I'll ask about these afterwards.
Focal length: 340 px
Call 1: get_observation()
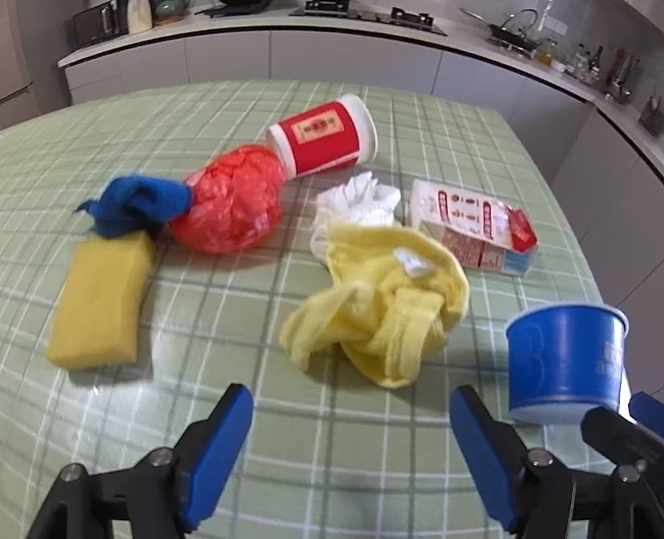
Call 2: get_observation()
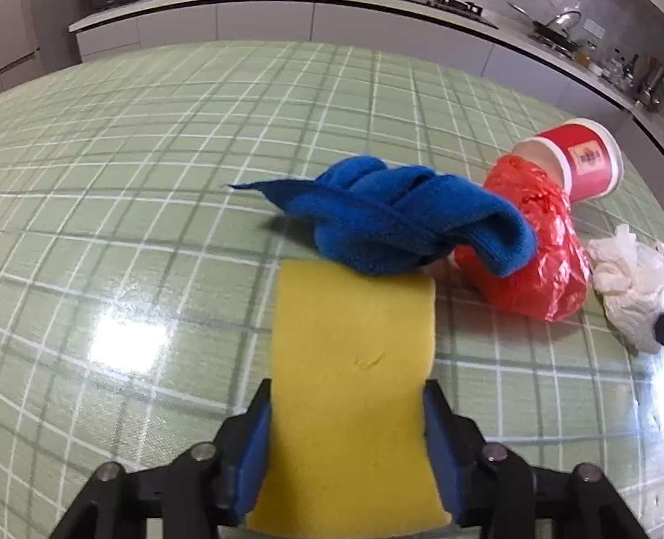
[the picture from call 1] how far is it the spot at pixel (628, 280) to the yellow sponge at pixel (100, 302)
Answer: 64 inches
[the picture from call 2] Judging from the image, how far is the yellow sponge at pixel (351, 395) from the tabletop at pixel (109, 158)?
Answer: Around 9 inches.
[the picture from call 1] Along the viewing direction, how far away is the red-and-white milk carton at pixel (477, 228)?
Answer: It's roughly 9 inches from the lens.
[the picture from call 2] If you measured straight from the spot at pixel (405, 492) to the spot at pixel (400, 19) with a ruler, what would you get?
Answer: It's about 60 inches.
